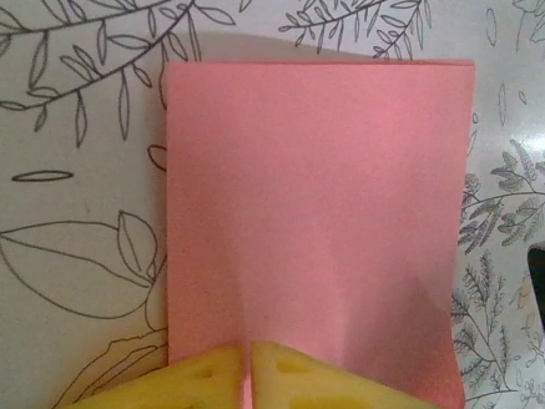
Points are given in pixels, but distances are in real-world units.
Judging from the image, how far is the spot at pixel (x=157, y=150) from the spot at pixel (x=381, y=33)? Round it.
6 centimeters.
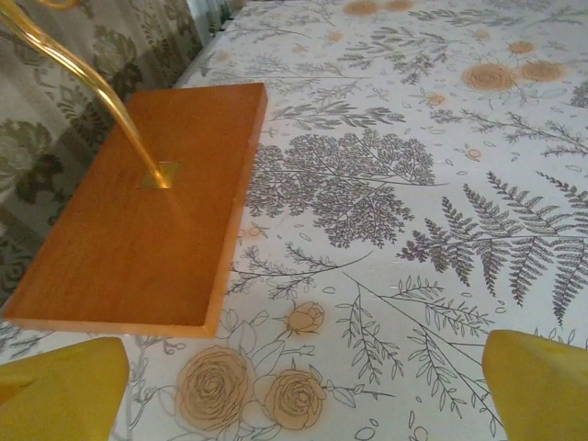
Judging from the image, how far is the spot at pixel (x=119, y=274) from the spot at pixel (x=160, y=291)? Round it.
3 centimeters.
